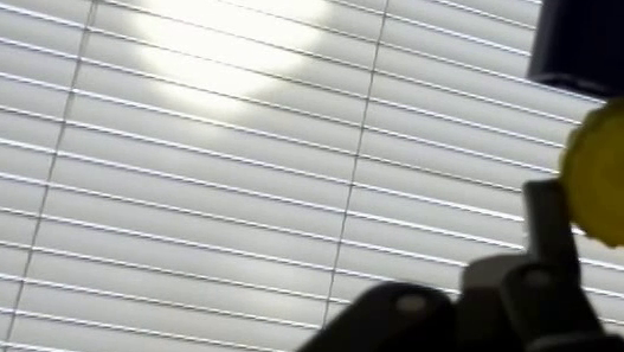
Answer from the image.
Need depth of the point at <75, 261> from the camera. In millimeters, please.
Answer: Approx. 609 millimeters.
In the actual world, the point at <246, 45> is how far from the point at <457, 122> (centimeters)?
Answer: Approx. 15.9 centimeters.
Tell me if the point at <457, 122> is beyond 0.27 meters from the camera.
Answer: Yes.
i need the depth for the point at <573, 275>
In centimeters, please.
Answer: Approx. 12.4 centimeters.
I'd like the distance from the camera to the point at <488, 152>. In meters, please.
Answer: Approx. 0.635 meters.
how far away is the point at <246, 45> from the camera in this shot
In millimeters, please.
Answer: Approx. 614 millimeters.
